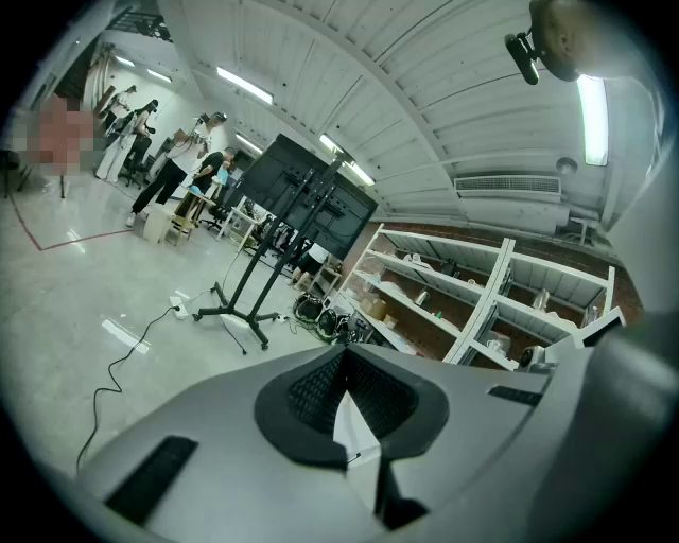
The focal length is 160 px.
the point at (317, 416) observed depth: 0.07 metres
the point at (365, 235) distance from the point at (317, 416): 4.49 metres
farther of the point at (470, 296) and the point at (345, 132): The point at (345, 132)
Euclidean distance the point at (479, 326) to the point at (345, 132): 3.31 metres
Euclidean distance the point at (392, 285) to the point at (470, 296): 0.98 metres
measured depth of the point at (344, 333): 1.83 metres
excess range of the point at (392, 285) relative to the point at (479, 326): 1.07 metres
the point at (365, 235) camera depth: 4.40 metres
